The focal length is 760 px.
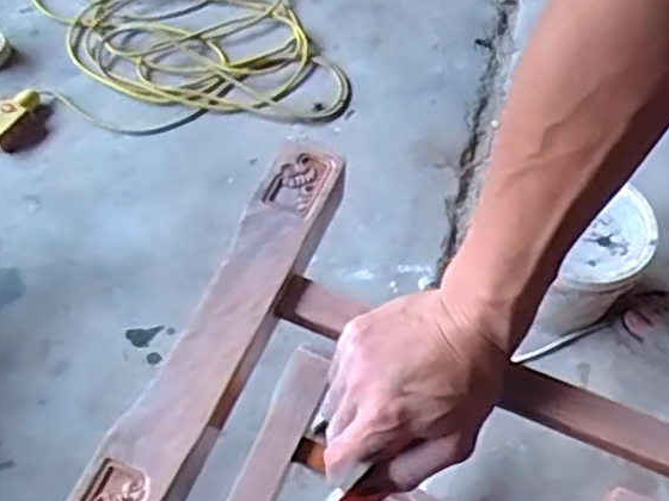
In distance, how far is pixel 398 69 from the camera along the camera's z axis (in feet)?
4.44

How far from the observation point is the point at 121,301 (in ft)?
3.72

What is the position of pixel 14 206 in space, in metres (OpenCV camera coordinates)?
(-0.508, -0.069, 1.215)

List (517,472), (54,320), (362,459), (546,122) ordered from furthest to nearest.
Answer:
(54,320) → (517,472) → (362,459) → (546,122)

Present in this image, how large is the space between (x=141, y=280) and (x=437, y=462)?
79.2cm

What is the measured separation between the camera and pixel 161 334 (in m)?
1.10

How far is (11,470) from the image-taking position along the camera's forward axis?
0.98 meters

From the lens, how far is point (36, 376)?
1059 millimetres

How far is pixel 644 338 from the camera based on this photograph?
1.07m

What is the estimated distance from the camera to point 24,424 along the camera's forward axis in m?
1.02

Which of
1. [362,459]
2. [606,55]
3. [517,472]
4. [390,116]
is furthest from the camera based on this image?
[390,116]

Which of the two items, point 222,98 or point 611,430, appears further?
point 222,98

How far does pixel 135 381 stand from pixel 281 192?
61.9 centimetres

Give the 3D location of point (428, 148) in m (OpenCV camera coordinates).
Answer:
(0.157, -0.171, 1.269)

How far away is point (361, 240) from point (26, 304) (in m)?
0.50

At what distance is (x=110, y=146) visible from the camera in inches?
50.04

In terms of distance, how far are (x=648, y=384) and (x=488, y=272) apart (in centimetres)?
74.1

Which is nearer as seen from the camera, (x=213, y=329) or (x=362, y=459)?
(x=362, y=459)

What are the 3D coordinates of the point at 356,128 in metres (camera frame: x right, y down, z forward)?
(0.037, -0.207, 1.288)

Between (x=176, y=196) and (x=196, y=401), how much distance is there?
81.6 centimetres

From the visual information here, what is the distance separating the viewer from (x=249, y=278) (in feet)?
1.64

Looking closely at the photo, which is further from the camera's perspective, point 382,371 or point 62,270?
point 62,270

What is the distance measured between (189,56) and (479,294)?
1.08m
